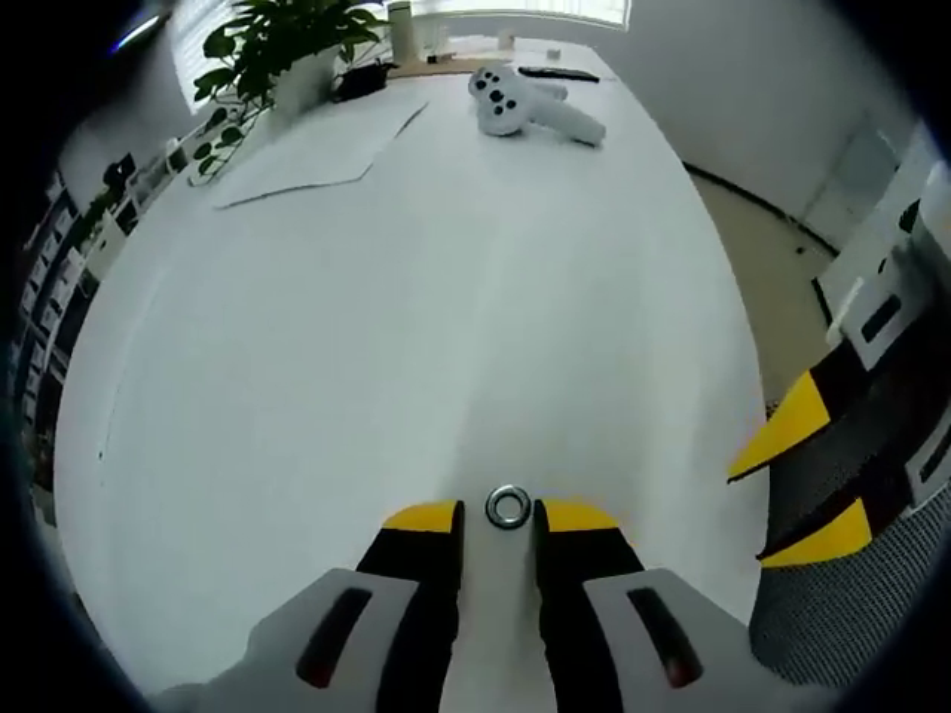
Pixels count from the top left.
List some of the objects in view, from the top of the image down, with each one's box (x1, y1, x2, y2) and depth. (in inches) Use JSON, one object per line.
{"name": "white game controller", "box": [477, 76, 606, 146], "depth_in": 9.3}
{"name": "white paper sheet", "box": [212, 89, 428, 208], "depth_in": 11.2}
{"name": "silver metal nut", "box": [484, 484, 532, 530], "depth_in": 5.1}

